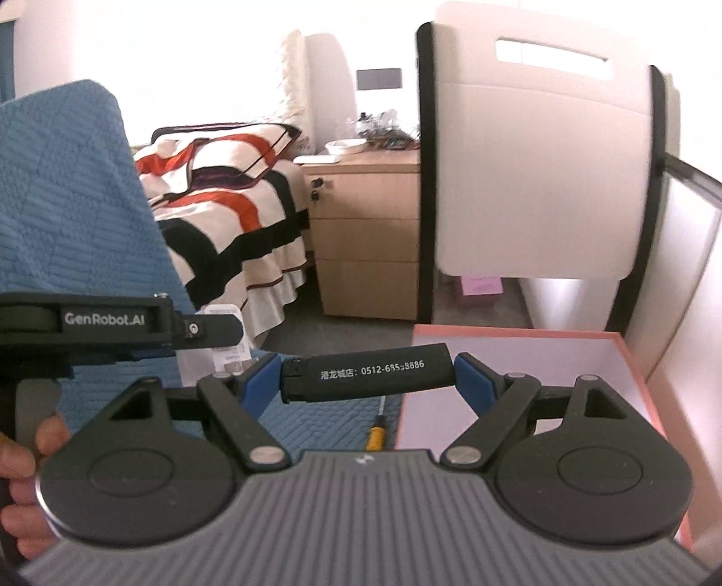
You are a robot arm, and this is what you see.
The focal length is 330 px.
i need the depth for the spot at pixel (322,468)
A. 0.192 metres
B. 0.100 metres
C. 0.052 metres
C
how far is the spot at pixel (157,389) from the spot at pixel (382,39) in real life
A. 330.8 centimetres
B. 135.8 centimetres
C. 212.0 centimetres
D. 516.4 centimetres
B
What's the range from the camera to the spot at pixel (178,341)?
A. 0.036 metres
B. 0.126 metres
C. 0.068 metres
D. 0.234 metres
B
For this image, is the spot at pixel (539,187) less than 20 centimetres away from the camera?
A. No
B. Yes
A
